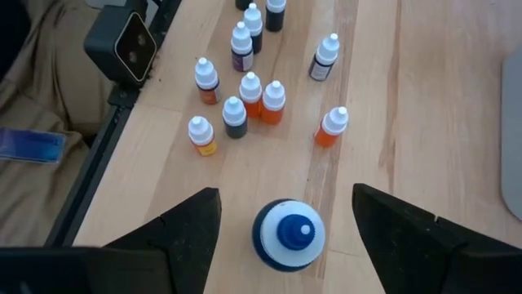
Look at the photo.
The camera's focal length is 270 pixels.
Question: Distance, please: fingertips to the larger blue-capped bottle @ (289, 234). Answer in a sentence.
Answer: From the fingertips, the distance to the larger blue-capped bottle @ (289, 234) comes to 16 mm.

